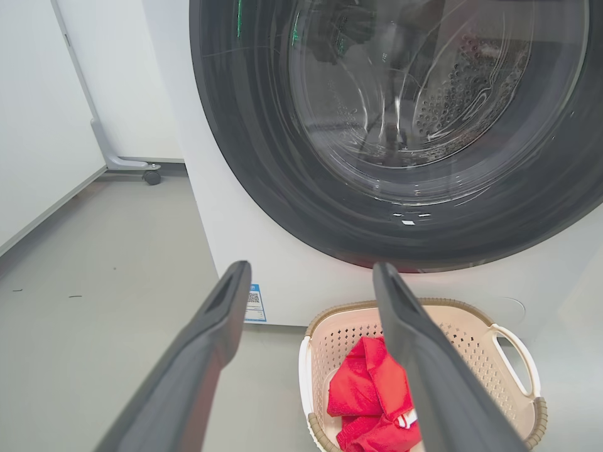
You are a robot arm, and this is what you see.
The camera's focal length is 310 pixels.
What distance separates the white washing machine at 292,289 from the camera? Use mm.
509
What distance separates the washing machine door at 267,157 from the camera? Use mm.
355
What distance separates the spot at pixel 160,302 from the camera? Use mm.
662
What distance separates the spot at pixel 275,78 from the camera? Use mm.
325
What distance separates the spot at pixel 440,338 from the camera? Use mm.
65
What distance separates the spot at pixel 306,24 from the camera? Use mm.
302
